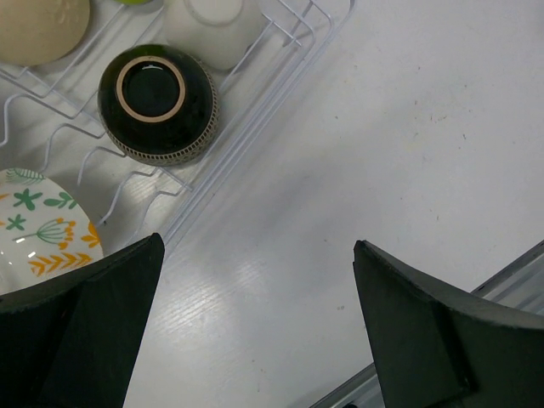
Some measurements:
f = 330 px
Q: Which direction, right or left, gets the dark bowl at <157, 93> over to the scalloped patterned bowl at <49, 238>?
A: left
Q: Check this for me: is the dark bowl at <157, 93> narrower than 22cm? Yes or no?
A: yes
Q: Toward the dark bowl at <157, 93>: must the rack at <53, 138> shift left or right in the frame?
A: right
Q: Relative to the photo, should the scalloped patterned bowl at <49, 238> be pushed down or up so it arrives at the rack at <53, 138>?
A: up
